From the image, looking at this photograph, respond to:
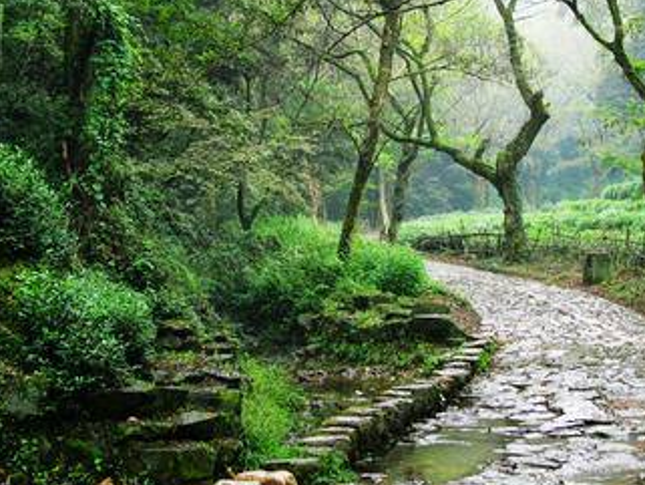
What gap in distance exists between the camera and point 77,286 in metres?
7.53

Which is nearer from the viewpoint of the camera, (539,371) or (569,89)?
(539,371)

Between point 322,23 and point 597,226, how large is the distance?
42.7 ft

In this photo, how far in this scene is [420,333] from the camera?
13647 millimetres

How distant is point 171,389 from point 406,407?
3.14 metres

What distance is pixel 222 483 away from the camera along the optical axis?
642cm

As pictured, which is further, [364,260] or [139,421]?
[364,260]

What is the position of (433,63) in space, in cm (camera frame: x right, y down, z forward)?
(342, -550, 2656)

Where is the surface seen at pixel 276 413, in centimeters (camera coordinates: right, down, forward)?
(-47, 178, 904)

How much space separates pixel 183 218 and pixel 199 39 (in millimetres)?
2931

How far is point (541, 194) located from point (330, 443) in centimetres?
5624

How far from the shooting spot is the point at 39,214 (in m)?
8.33

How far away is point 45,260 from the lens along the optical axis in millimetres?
8209

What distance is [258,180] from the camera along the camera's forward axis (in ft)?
50.4

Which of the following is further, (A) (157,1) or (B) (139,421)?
(A) (157,1)

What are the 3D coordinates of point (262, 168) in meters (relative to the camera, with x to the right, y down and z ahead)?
(-1.01, -1.26, 14.83)

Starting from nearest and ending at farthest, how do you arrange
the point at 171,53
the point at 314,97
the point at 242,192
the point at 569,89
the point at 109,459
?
1. the point at 109,459
2. the point at 171,53
3. the point at 242,192
4. the point at 314,97
5. the point at 569,89

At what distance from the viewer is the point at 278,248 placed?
58.8ft

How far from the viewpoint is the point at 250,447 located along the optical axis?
7.63 m

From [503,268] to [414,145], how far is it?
5.41 metres

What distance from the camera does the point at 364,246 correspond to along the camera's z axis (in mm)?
17260

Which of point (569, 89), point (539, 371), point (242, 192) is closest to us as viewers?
point (539, 371)

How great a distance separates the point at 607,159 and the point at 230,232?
8564 millimetres
